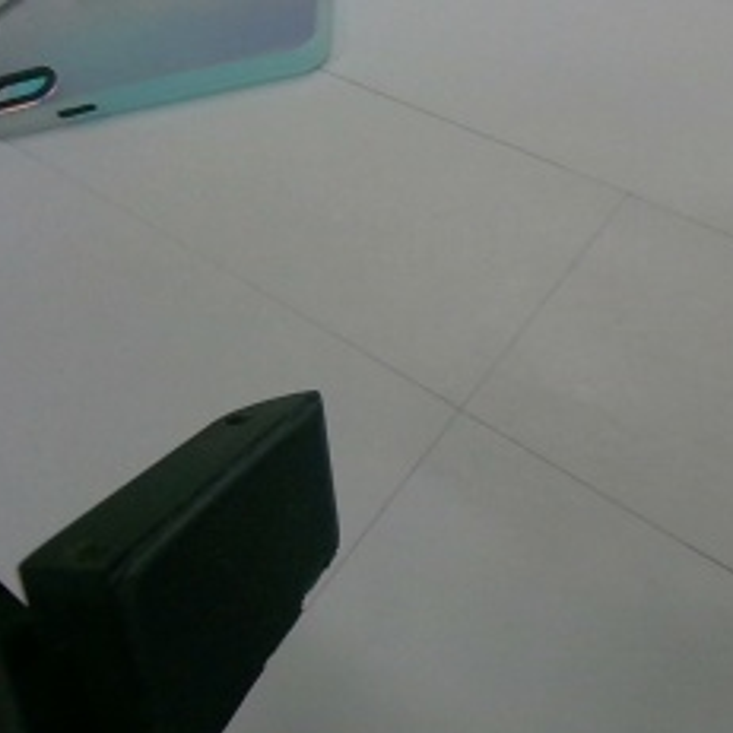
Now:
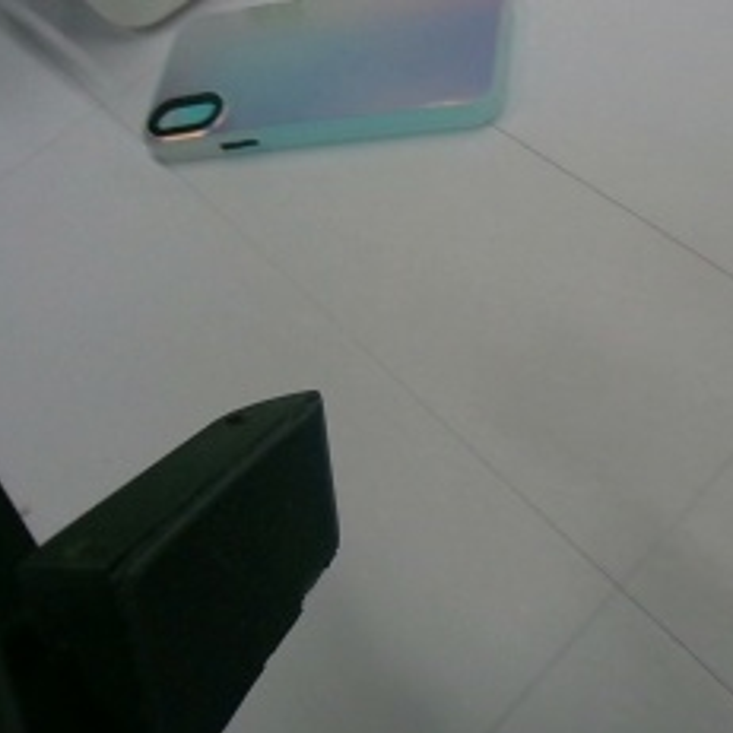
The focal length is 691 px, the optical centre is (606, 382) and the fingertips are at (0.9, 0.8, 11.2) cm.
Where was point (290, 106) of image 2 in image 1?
[121, 68]
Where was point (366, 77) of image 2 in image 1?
[195, 38]
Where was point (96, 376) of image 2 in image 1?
out of view
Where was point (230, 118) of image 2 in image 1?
[62, 87]
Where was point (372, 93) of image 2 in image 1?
[202, 51]
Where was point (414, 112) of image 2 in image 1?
[242, 63]
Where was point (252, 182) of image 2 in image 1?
[93, 144]
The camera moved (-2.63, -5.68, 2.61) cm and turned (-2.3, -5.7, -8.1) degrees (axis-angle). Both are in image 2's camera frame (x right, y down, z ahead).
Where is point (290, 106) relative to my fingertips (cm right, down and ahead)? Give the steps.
In image 1: (121, 68)
Lens distortion: small
Without the rotation = (121, 68) rotated by (2.3, 5.7, 8.1) degrees = (256, -5)
Parallax in y = -5 - 106 = -111 px
Pixels from centre = -5 - 382 = -387 px
Depth = (focal length * move down - pixels from centre * move ahead) / parallax = (691 * (-5.68) - (-387) * 2.61) / (-111) = (-3924.88 - (-1010.07)) / (-111) = -2914.81 / (-111) = 26.3 cm
Right of the camera: about -12.1 cm
Down from the camera: about -10.6 cm
From the fingertips = (right, down, depth) - fingertips = (-12.1, -10.6, 26.3) - (0.9, 0.8, 11.2) = (-13.0, -11.4, 15.1) cm
Would closing now pinch that exact spot? no
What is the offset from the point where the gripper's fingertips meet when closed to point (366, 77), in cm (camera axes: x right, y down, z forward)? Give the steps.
In image 1: (195, 38)
Lens distortion: small
Without the rotation = (195, 38) rotated by (2.3, 5.7, 8.1) degrees = (327, -28)
Parallax in y = -28 - 77 = -105 px
Pixels from centre = -28 - 382 = -410 px
Depth = (focal length * move down - pixels from centre * move ahead) / parallax = (691 * (-5.68) - (-410) * 2.61) / (-105) = (-3924.88 - (-1070.1)) / (-105) = -2854.78 / (-105) = 27.2 cm
Right of the camera: about -9.5 cm
Down from the camera: about -12.1 cm
From the fingertips = (right, down, depth) - fingertips = (-9.5, -12.1, 27.2) - (0.9, 0.8, 11.2) = (-10.4, -12.9, 16.0) cm
Would closing now pinch that exact spot? no
